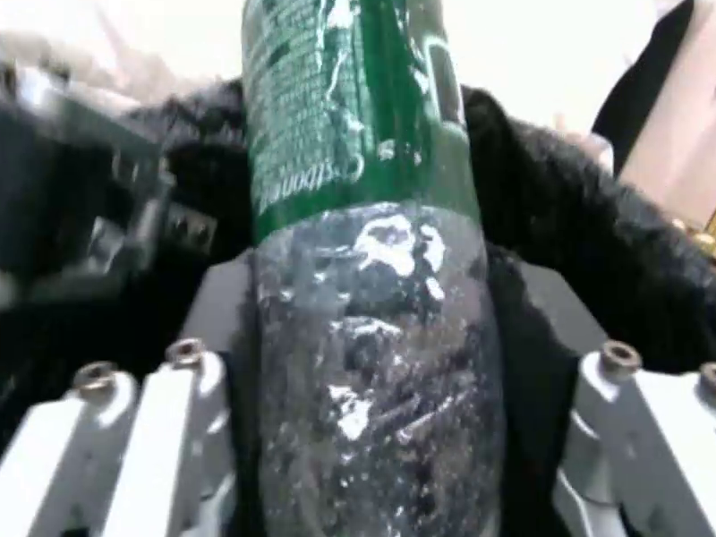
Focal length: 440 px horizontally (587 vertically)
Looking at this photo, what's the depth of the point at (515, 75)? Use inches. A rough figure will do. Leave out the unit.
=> 28
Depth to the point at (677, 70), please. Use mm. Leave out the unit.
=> 1064
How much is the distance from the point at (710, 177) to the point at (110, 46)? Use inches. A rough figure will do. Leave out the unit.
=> 46
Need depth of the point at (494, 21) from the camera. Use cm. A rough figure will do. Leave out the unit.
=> 74
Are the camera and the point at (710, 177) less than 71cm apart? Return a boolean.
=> False
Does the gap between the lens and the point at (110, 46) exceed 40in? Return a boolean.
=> False
